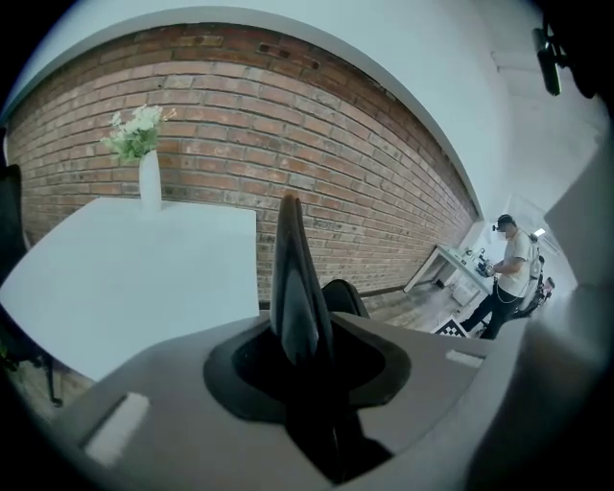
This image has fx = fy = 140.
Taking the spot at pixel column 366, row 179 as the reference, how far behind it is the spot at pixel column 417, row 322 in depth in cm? Roughly 59.2cm farther from the camera.
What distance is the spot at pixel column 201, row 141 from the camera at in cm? Close to 38.2cm.
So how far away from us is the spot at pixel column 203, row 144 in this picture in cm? 39.1cm or so.
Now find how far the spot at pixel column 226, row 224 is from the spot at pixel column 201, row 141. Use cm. My estimate is 32.0cm.
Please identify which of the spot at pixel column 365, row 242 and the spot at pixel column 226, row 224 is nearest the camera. The closer one is the spot at pixel column 226, row 224.
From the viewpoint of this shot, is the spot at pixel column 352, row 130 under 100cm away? Yes
